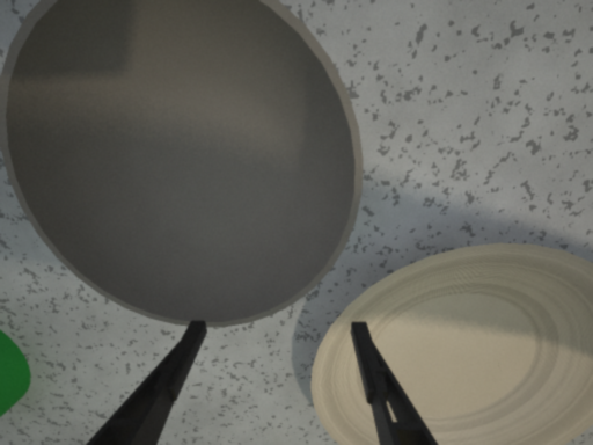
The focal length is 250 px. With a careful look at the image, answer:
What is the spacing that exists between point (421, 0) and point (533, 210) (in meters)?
0.124

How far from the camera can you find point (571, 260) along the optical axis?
4.91 inches

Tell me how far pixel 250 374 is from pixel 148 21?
21.1cm

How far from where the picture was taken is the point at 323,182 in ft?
0.372

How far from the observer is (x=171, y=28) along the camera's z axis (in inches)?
3.67

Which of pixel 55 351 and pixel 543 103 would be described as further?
pixel 55 351

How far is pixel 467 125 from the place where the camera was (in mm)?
124

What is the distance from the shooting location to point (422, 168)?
0.432ft

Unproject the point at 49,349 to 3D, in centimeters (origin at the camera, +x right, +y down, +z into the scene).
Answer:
(-18.1, 9.3, 17.9)

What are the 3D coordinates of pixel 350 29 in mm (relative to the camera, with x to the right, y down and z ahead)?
(25, -88, 112)

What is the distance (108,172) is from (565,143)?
23.1 centimetres

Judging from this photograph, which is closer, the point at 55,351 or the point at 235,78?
the point at 235,78

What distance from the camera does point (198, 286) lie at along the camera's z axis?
0.129 meters

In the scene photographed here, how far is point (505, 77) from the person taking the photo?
117mm

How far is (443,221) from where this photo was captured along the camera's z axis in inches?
5.56

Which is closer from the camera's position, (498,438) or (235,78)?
(235,78)

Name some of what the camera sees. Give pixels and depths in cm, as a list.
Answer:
- bowl (182, 152): 12.8 cm
- plate (471, 348): 16.6 cm

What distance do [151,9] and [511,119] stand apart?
0.165 metres
